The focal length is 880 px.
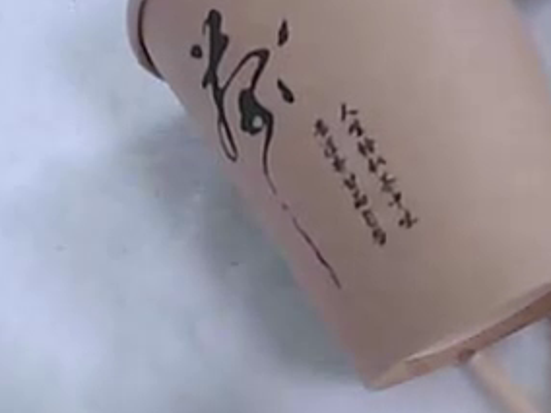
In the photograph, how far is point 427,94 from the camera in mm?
136

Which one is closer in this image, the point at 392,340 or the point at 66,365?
the point at 392,340

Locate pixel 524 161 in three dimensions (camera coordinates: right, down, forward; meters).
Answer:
(0.037, -0.006, 0.136)

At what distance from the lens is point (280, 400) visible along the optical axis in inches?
6.66

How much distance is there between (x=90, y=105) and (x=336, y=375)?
82 mm

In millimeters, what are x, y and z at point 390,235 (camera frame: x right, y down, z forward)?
(17, 4, 135)

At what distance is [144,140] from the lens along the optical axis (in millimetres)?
195

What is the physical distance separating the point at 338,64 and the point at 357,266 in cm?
3.1

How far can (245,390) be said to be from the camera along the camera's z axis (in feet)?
0.557

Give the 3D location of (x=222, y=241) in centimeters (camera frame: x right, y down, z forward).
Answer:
(-1.1, 0.7, 18.3)

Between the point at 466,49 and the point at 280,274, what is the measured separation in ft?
0.201

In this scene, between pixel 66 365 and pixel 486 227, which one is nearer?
pixel 486 227

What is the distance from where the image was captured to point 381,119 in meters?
0.136

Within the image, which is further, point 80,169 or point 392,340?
point 80,169

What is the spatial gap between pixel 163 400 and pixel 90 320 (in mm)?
23

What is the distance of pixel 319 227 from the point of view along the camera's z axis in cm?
14.2

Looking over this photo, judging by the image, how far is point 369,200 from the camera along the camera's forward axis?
0.447 ft

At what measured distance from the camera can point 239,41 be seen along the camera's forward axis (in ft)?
0.471

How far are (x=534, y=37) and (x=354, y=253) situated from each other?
0.305 feet

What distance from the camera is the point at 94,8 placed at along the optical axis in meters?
0.211
